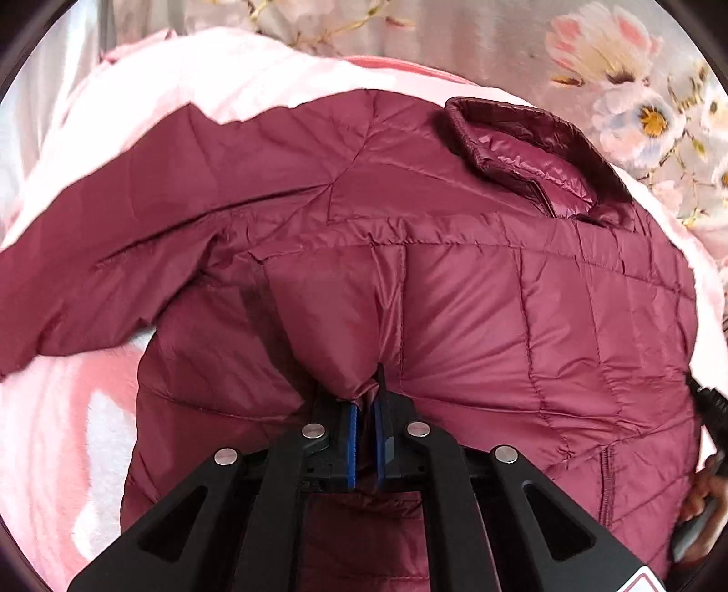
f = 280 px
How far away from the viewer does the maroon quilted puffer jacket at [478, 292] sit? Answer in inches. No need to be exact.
From the viewpoint of this photo, the maroon quilted puffer jacket at [478, 292] is 5in away.
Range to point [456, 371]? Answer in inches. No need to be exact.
Point [456, 371] sits 4in from the camera.
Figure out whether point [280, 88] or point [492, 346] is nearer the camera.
Of point [492, 346] and point [280, 88], the lower depth value goes to point [492, 346].
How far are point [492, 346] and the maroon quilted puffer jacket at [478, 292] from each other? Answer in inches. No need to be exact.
The real-world distance between point [492, 346] and the maroon quilted puffer jacket at [478, 292] is approximately 1in.
